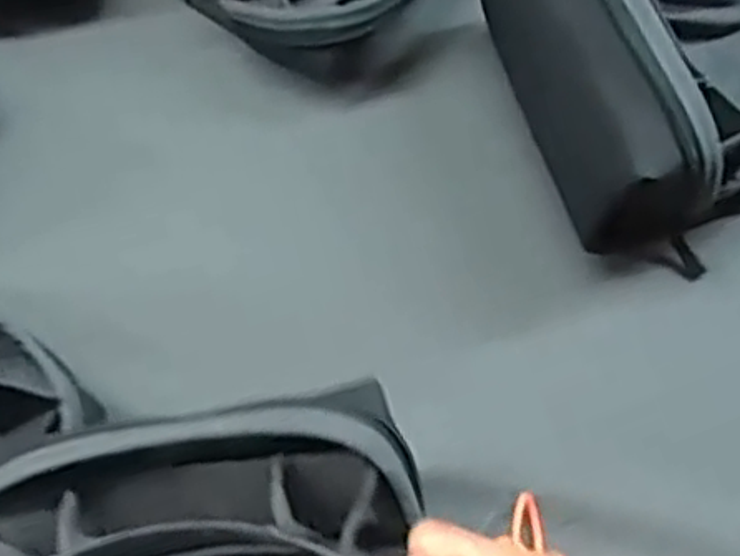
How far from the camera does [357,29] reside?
19.51 inches

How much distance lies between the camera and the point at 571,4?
1.422 feet

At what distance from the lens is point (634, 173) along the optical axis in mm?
414

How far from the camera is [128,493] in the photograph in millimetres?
392

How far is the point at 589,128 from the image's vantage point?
436 mm

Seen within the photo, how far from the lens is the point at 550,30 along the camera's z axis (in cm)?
45.0
